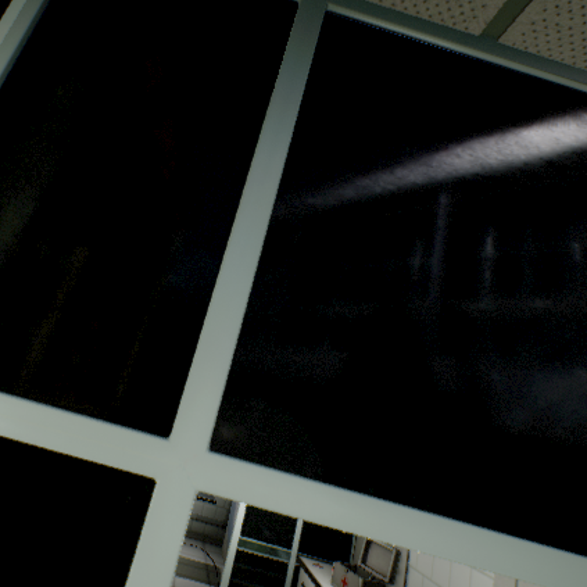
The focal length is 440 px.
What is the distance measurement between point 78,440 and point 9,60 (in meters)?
0.88

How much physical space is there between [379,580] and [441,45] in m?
4.55

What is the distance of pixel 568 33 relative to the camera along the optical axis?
124 cm

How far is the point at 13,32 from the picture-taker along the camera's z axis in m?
0.95

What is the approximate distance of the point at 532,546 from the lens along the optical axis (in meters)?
0.96

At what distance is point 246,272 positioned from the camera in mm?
951

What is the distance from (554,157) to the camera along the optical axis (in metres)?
1.27

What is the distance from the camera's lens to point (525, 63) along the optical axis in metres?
1.29

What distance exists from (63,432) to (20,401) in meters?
0.10

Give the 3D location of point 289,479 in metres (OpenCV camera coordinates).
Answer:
(-0.02, 0.35, 0.88)

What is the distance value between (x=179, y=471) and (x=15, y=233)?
0.59 m

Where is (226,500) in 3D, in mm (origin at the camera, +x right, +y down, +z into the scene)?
(-1328, 3836, 8568)

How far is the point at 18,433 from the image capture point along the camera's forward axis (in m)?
0.77

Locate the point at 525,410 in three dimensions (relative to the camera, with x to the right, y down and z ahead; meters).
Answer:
(0.49, 0.25, 1.06)

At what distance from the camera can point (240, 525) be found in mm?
5204

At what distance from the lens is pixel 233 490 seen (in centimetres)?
85

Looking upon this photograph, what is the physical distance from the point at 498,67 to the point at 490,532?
1.18 metres

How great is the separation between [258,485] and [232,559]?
500cm
